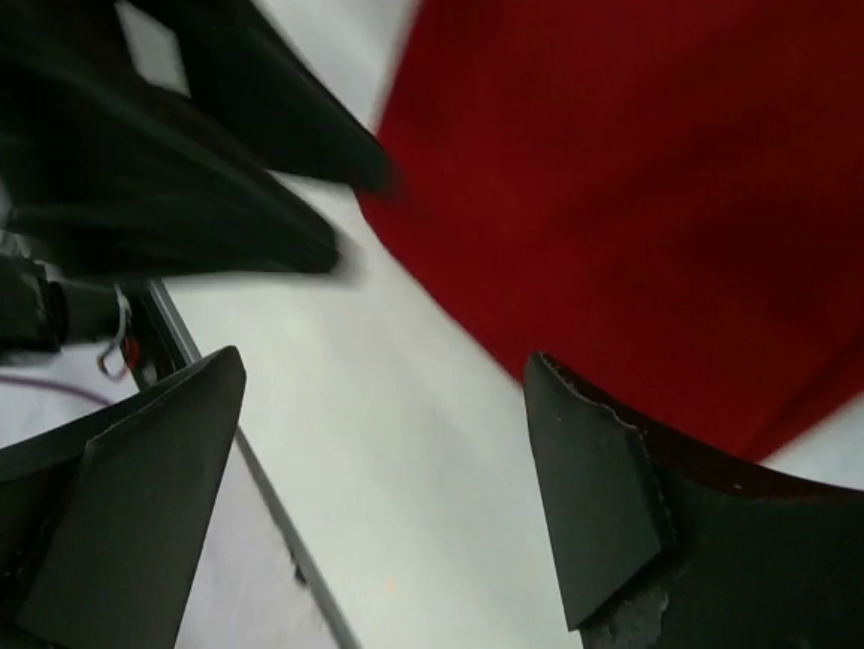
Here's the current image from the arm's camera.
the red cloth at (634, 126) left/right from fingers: 10cm right
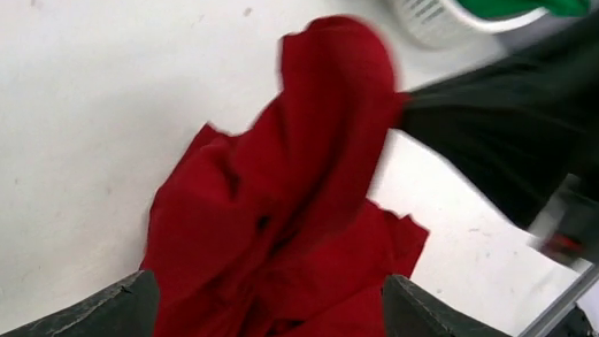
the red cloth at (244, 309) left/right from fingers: 3cm left
